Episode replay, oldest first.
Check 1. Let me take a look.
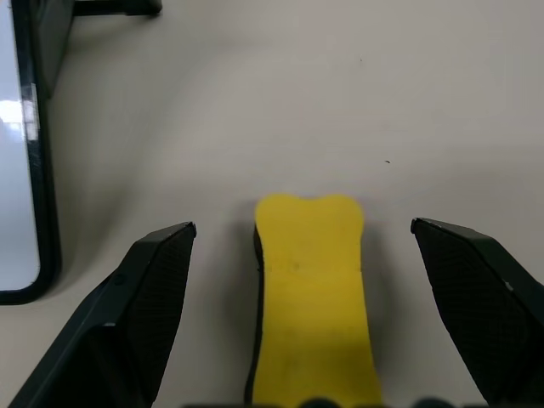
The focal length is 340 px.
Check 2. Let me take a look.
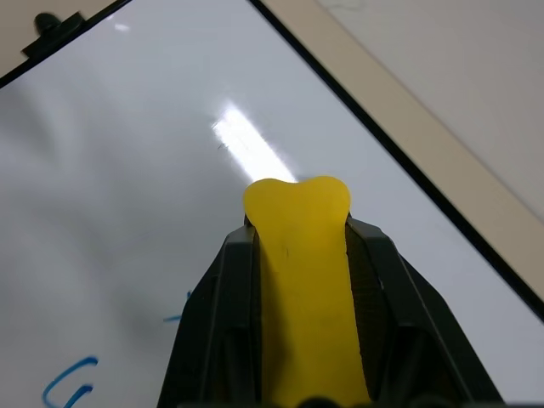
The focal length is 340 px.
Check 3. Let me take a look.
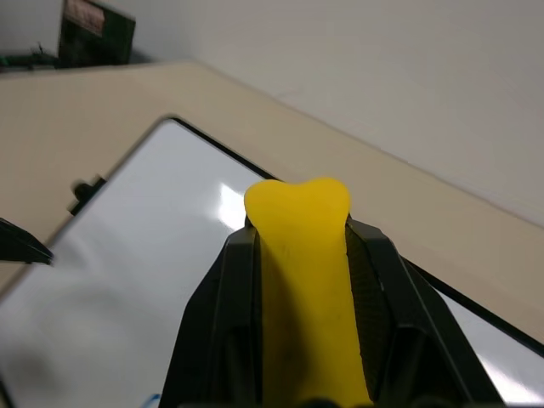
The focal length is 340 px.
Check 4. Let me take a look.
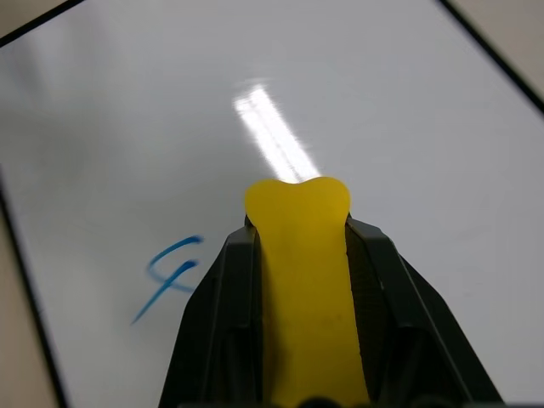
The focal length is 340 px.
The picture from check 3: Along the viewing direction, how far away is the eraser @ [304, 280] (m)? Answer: 0.089 m
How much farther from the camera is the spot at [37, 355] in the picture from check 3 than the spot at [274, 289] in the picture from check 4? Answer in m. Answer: 0.120 m
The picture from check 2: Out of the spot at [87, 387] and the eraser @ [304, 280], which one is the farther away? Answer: the spot at [87, 387]
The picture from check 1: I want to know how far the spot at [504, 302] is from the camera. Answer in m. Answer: 0.065 m
